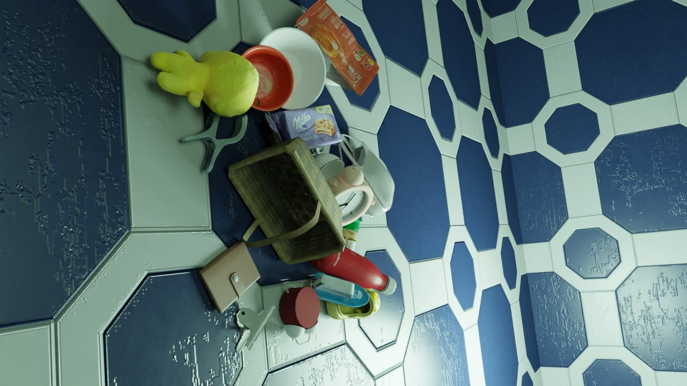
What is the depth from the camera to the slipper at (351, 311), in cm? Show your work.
Opposite edges: (328, 314), (379, 297)
Actual size parallel to the image plane ~ 12.9 cm
Size in the image = sqrt((379 - 328)**2 + (314 - 297)**2) = 54 px
Focal length ~ 490 px
Depth = focal length * actual size / size in the image = 490 * 12.9 / 54 = 117.1 cm
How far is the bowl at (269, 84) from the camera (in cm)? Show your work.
Opposite edges: (267, 46), (267, 111)
Actual size parallel to the image plane ~ 13.4 cm
Size in the image = 111 - 46 = 65 px
Depth = focal length * actual size / size in the image = 490 * 13.4 / 65 = 101.0 cm
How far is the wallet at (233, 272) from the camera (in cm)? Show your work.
Opposite edges: (208, 293), (252, 259)
Actual size parallel to the image plane ~ 10.1 cm
Size in the image = sqrt((252 - 208)**2 + (293 - 259)**2) = 56 px
Depth = focal length * actual size / size in the image = 490 * 10.1 / 56 = 88.4 cm
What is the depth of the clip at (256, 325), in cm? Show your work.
Opposite edges: (265, 309), (240, 352)
Actual size parallel to the image plane ~ 9.3 cm
Size in the image = sqrt((265 - 240)**2 + (352 - 309)**2) = 50 px
Depth = focal length * actual size / size in the image = 490 * 9.3 / 50 = 91.1 cm
